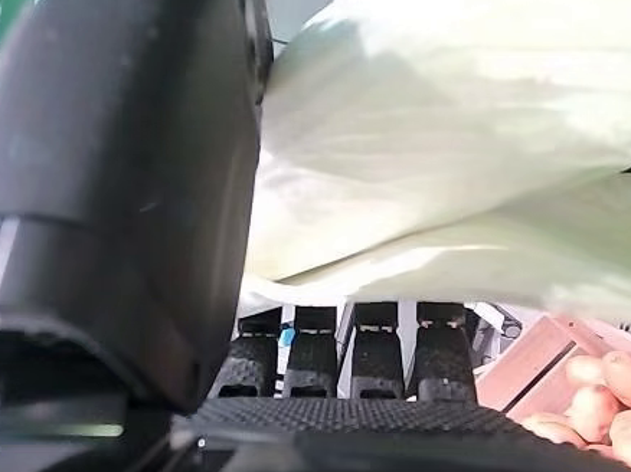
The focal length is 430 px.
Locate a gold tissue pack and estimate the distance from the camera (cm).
Not in this picture

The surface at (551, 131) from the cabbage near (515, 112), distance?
0.9 cm

